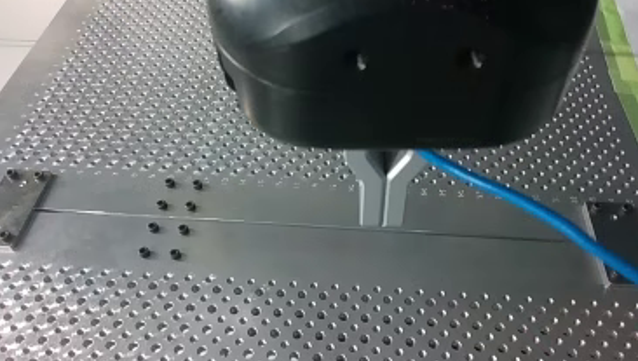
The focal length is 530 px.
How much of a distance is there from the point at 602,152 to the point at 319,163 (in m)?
0.328

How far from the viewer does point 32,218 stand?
0.558 metres

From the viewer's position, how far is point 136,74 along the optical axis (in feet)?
2.340

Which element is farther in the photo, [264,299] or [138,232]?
[138,232]

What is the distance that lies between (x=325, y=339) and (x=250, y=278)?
0.311ft

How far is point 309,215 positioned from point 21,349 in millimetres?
283

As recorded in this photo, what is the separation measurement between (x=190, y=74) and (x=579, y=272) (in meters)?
0.524

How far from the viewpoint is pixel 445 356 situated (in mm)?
450

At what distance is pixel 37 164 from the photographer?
23.95 inches

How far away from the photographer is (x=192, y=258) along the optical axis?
522 millimetres

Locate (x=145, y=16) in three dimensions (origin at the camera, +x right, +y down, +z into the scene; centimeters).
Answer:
(-25.5, -24.1, 80.2)

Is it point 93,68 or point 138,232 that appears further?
point 93,68

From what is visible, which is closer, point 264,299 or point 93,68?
point 264,299

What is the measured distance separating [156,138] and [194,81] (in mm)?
110

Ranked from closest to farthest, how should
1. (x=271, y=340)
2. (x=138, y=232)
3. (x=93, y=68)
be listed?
(x=271, y=340), (x=138, y=232), (x=93, y=68)

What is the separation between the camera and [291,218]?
1.807ft

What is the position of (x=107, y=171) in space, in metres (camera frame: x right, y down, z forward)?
(-0.234, -0.009, 0.600)

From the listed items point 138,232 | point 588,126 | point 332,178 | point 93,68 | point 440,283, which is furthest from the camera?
point 93,68

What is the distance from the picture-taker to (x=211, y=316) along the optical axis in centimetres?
48.1

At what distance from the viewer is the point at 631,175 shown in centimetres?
58.2

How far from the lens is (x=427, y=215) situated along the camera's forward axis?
551 mm

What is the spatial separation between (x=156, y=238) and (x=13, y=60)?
1.622 meters

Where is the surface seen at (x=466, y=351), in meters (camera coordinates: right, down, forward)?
(0.128, 0.149, 0.453)
